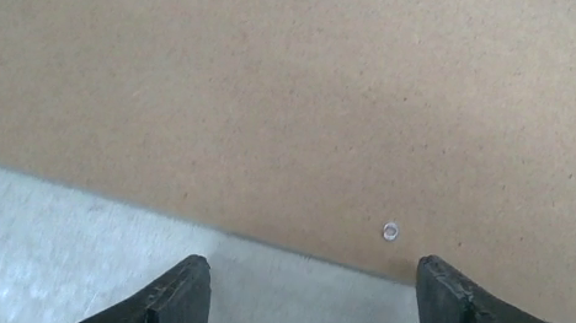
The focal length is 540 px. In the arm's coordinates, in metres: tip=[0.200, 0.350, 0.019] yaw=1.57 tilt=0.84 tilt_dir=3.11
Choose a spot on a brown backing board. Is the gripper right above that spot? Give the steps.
Brown backing board: pixel (304, 70)
Where the gripper would land: (312, 263)
Error right in the image ≈ -0.002 m
Error up in the image ≈ 0.055 m
Image right, in the arm's axes = (cos(yaw), sin(yaw)) = (cos(1.57), sin(1.57)) = (0.001, 1.000)
Image up, in the arm's axes = (-sin(yaw), cos(yaw)) = (-1.000, 0.001)
Move = error right × image right + error up × image up = -0.002 × (0.001, 1.000) + 0.055 × (-1.000, 0.001) = (-0.055, -0.002) m
New position = tip + move = (0.200, 0.350) + (-0.055, -0.002) = (0.145, 0.348) m
Length of the move = √((-0.055)² + (-0.002)²) = 0.055 m
Lined up (within 0.02 m)? 0.055 ≥ 0.02, so no
